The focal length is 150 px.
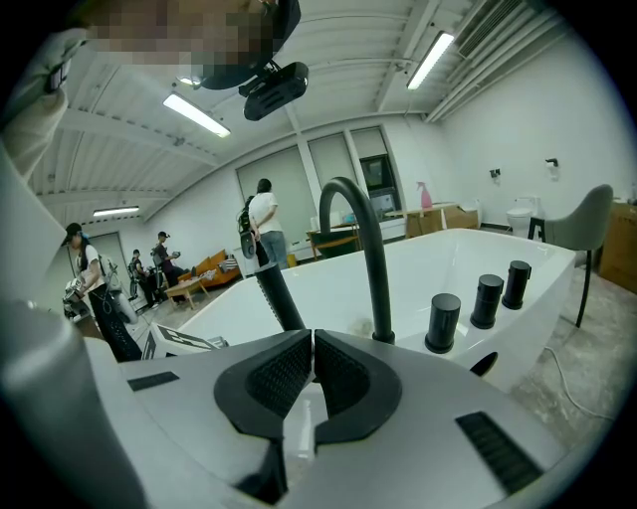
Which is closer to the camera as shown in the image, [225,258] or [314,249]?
[314,249]

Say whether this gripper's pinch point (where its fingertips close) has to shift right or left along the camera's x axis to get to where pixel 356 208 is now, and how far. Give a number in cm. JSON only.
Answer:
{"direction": "right", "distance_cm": 5.3}

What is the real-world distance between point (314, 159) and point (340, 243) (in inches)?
75.48

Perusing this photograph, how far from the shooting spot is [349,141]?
2.453 metres

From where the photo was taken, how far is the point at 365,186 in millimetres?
2644

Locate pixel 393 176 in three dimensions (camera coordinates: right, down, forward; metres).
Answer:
(1.582, -1.610, 2.666)

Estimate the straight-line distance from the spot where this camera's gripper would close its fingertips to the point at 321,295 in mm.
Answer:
731

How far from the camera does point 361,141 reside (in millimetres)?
2528

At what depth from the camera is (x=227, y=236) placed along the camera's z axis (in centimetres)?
303.2

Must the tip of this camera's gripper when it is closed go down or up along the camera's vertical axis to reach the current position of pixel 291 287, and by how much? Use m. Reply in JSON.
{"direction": "down", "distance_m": 0.133}

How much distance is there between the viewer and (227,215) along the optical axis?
2.929 meters

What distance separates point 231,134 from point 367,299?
10.444 ft

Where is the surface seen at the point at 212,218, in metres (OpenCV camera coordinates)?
(-2.349, -0.838, 2.967)

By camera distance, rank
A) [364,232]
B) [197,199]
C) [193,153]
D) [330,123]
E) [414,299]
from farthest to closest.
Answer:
[197,199]
[330,123]
[193,153]
[414,299]
[364,232]

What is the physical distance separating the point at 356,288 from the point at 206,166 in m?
3.721

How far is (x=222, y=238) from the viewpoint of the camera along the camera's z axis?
3.052 metres

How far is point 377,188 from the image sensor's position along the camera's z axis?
2.781 m

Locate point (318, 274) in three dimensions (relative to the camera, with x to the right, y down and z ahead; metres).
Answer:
(0.010, 0.109, 0.816)

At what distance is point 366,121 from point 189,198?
430.7 centimetres

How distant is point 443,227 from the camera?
65.06 inches

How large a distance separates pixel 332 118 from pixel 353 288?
301.5 centimetres

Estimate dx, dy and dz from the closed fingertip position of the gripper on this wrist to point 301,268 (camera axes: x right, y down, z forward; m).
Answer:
(-0.077, 0.025, 0.725)

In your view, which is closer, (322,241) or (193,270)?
(322,241)

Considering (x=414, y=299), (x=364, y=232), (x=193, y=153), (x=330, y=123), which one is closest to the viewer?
(x=364, y=232)

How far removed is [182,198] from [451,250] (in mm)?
4879

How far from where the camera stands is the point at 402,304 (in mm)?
769
